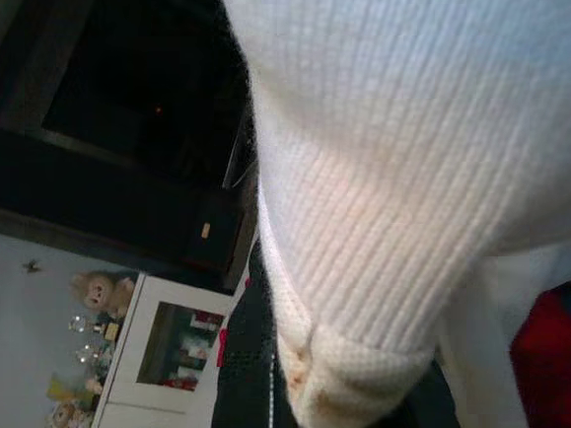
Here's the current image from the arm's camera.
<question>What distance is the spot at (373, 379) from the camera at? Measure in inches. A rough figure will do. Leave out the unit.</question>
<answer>2</answer>
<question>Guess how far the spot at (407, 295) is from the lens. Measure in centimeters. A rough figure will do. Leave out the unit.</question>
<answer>6</answer>
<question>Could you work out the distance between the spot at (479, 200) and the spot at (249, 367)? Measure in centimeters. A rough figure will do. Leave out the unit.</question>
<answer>4</answer>
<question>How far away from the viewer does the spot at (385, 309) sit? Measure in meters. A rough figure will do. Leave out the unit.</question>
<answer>0.06</answer>
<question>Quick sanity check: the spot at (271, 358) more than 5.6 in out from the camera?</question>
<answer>no</answer>
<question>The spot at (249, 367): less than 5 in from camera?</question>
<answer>yes</answer>
